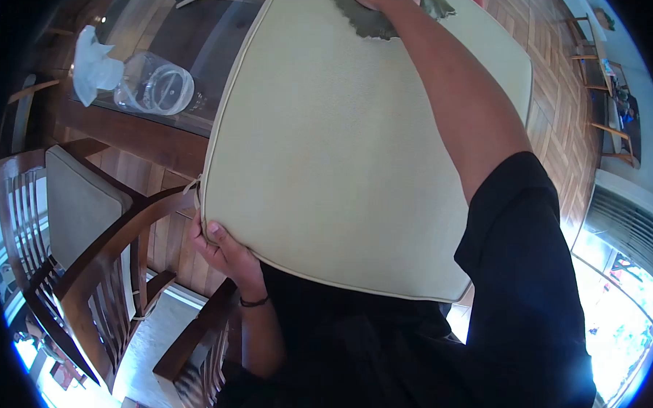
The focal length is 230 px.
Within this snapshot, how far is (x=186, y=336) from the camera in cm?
24.4

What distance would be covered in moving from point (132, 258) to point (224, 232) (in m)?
0.495

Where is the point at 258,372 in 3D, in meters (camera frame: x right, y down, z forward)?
(-0.121, 0.292, 0.297)

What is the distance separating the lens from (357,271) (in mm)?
306

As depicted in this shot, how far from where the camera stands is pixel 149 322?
1.043 meters

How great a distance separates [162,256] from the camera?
2.989 feet

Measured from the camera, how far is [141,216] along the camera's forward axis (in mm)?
428

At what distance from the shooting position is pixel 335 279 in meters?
0.310

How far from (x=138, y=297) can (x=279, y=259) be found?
65.1 centimetres

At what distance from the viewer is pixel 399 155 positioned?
0.861 feet

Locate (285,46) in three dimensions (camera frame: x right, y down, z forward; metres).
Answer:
(-0.050, -0.186, 0.214)

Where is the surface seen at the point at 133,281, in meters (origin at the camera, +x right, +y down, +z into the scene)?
(-0.611, 0.234, 0.478)

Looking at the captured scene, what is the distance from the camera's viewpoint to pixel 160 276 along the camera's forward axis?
826mm

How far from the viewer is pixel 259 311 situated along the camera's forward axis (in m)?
0.313
